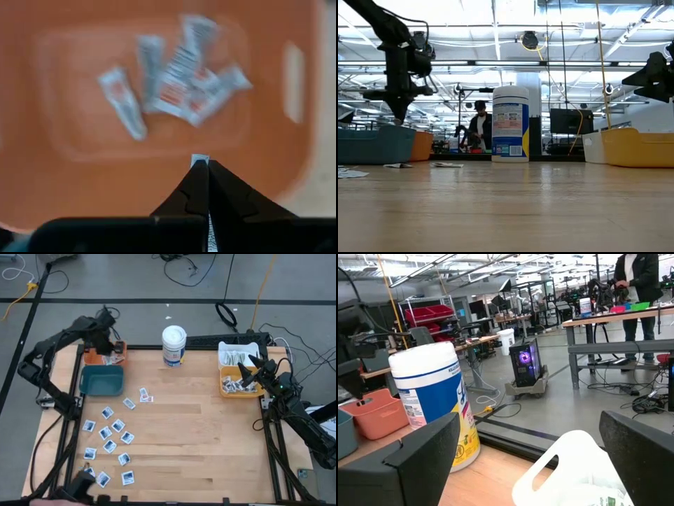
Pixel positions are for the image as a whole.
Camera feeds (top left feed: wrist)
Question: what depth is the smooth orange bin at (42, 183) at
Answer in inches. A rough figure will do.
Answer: 7

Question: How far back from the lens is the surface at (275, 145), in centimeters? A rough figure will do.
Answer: 16

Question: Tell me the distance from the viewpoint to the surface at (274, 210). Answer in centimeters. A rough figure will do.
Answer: 6

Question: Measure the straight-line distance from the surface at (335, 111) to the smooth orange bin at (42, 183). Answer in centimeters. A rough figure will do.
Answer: 26

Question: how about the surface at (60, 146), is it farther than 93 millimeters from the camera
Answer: Yes.

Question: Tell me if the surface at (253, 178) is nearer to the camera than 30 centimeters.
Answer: Yes.

